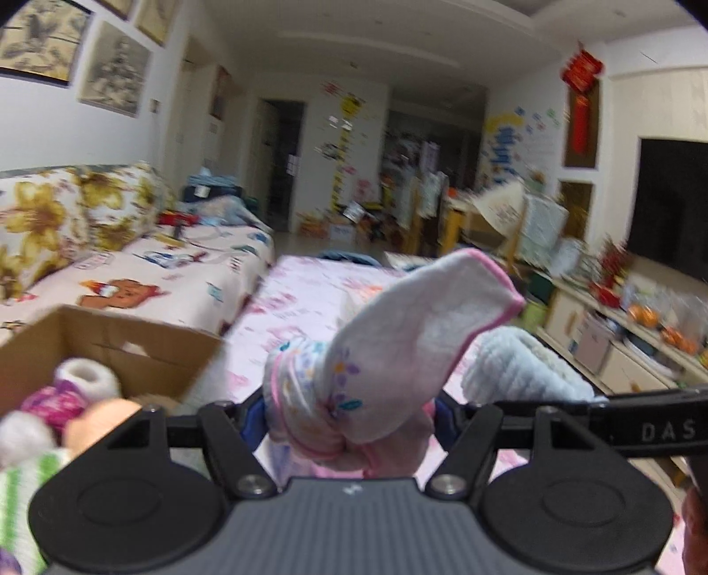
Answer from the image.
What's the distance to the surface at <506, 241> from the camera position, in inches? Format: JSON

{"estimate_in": 72.8}

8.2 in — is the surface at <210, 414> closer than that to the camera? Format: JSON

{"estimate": true}

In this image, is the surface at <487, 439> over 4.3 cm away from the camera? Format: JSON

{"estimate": true}

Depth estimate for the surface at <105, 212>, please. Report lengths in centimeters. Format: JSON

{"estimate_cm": 95.9}

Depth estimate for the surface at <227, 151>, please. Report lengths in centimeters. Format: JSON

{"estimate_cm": 328.7}

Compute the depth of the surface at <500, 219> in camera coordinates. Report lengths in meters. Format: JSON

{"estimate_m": 1.779}

